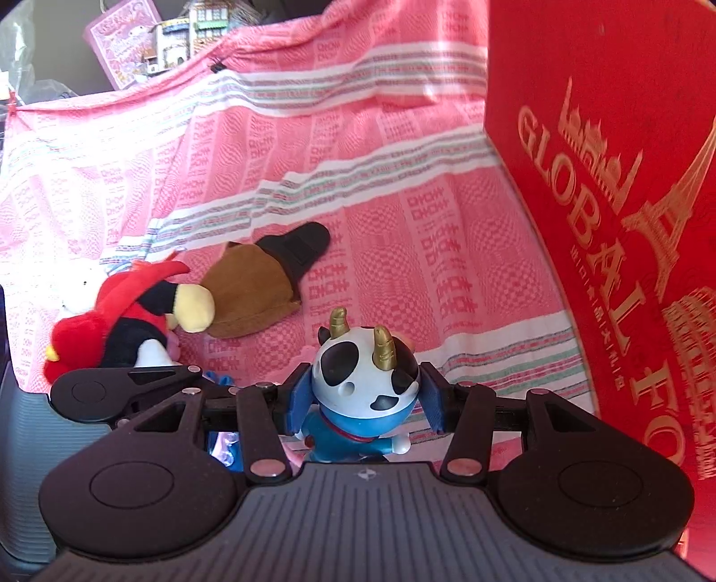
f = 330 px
* **more distant of the pouch at column 254, row 291 / the plush toy at column 130, row 323:** the pouch
* **the box at column 627, row 223 depth value:** 0.13 m
* **camera-to-point column 574, row 36 distance:** 0.12 m
